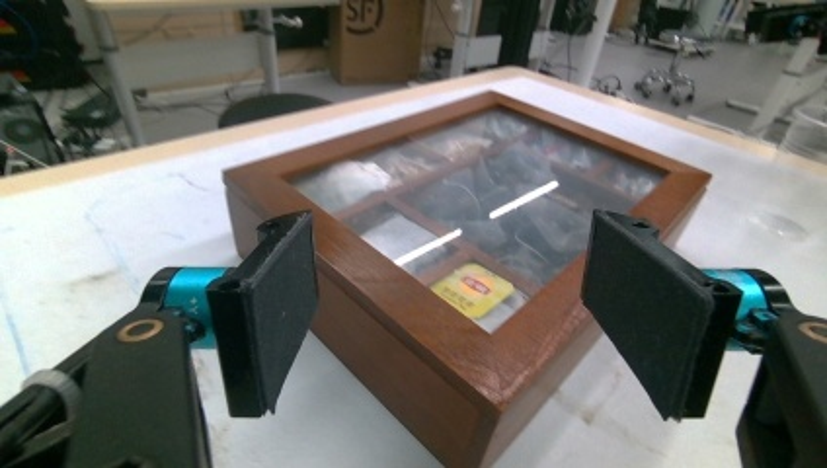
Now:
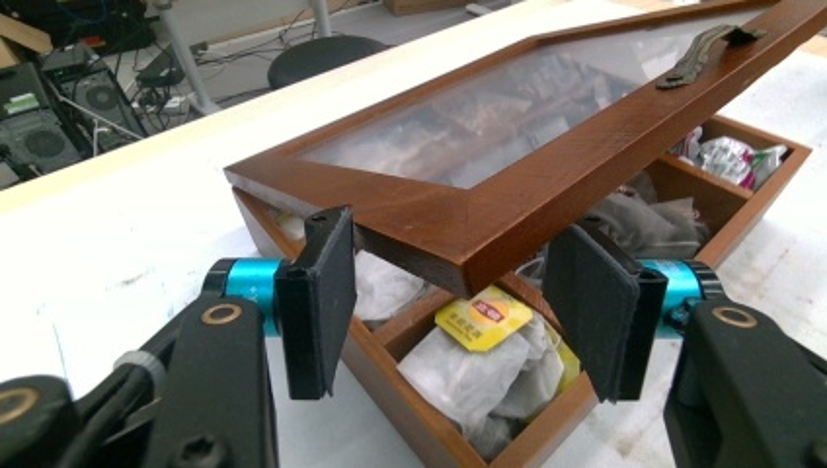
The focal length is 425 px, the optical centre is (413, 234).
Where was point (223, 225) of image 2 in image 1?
[199, 232]
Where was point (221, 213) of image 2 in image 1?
[197, 221]
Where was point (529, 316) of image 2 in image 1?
[511, 289]
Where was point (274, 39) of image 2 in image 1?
[219, 95]
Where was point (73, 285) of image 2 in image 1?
[31, 279]
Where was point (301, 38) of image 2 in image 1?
[248, 95]
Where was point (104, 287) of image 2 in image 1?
[69, 282]
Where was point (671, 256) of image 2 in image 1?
hidden
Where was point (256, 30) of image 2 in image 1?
[201, 83]
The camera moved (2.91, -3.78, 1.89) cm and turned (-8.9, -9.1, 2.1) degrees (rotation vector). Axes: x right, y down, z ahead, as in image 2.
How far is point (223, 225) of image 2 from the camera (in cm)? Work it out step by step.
In image 1: (199, 232)
Lens distortion: small
Corrected for the turn = (199, 232) rotated by (8.9, 9.1, -2.1) degrees = (275, 174)
Parallax in x = 275 - 223 = 52 px
Pixels from centre = 275 - 413 = -138 px
Depth = (focal length · move right - pixels from centre · move ahead) / parallax = (425 · 2.91 - (-138) · 1.89) / 52 = (1236.75 - (-260.82)) / 52 = 1497.57 / 52 = 28.8 cm
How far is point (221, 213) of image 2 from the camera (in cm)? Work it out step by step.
In image 1: (197, 221)
Lens distortion: small
Corrected for the turn = (197, 221) rotated by (8.9, 9.1, -2.1) degrees = (272, 163)
Parallax in x = 272 - 221 = 51 px
Pixels from centre = 272 - 413 = -141 px
Depth = (focal length · move right - pixels from centre · move ahead) / parallax = (425 · 2.91 - (-141) · 1.89) / 51 = (1236.75 - (-266.49)) / 51 = 1503.24 / 51 = 29.5 cm
